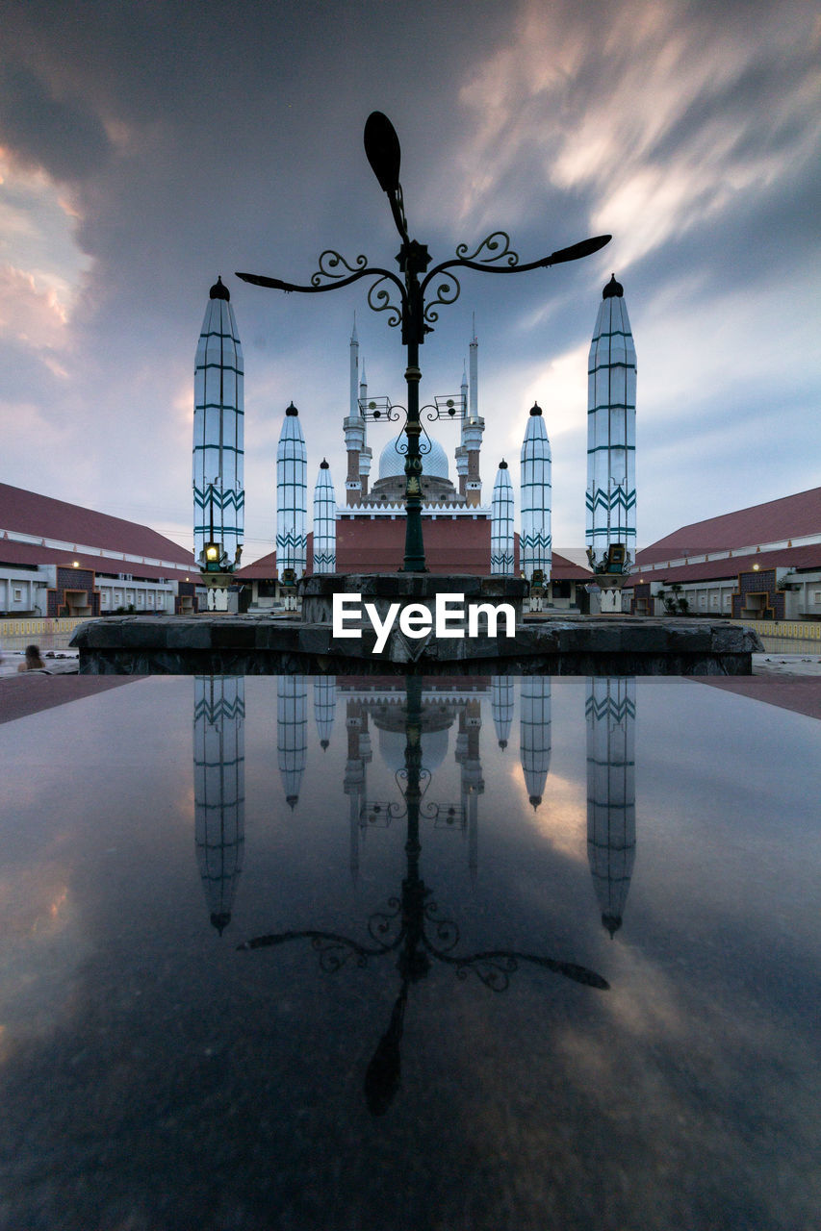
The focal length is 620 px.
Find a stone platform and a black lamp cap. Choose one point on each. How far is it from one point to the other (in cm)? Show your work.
Stone platform: pixel (412, 653), depth ≈ 459.4 cm
Black lamp cap: pixel (382, 150), depth ≈ 446.8 cm
Difference across the image ≈ 362.9 cm
Depth difference = 459.4 − 446.8 = 12.6 cm
Distance = √(difference across the image² + depth difference²) = √(362.9² + 12.6²) = 363.1 cm
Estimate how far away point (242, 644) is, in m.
4.962
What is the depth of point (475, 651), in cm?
470.9
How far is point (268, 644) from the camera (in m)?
4.951
